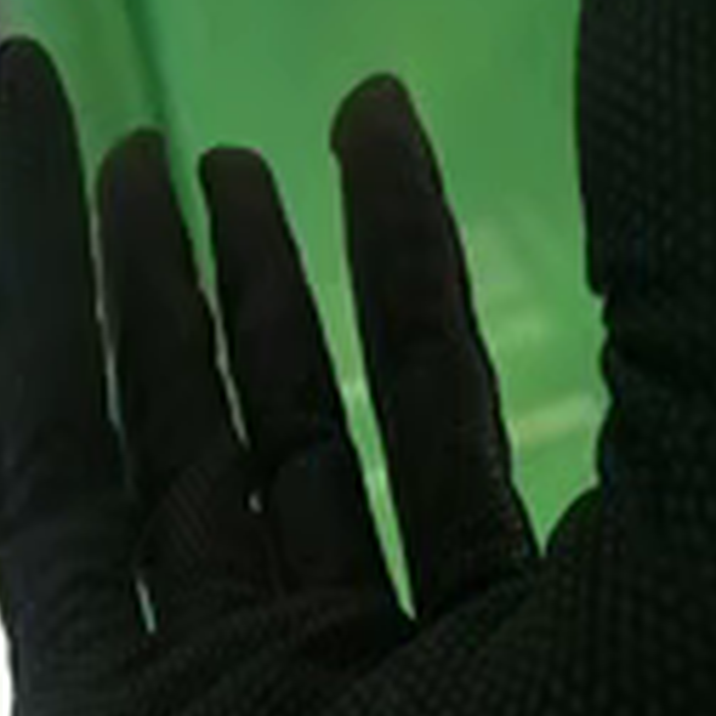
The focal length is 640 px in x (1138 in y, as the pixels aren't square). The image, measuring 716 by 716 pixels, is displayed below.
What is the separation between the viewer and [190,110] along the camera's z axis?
1137mm

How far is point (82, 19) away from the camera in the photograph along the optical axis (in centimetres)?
111.5

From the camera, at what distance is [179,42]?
1.120m

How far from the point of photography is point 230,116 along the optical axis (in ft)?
3.711
